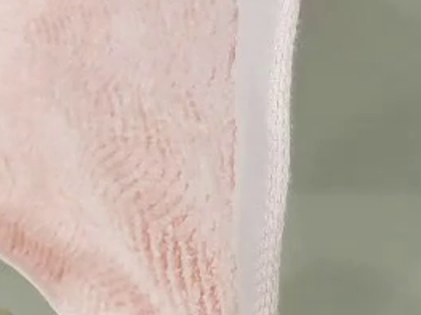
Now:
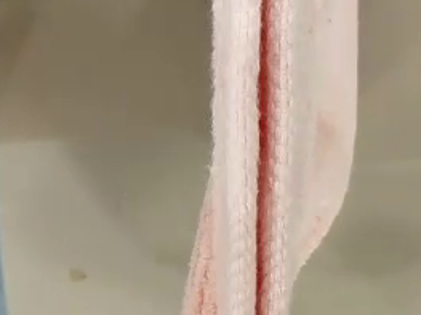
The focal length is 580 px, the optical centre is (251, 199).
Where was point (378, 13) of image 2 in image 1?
[303, 37]
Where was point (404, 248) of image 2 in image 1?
[337, 279]
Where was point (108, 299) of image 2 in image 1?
out of view
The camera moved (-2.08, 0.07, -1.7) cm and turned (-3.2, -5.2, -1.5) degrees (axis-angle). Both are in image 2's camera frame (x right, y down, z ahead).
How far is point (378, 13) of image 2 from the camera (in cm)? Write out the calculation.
Match in image 1: (303, 37)
Lens distortion: too large to triangulate
Depth by eye ≈ 50.7 cm
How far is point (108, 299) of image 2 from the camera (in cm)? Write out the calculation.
Match in image 1: out of view, so can't triangulate
Depth by eye ≈ 62.6 cm
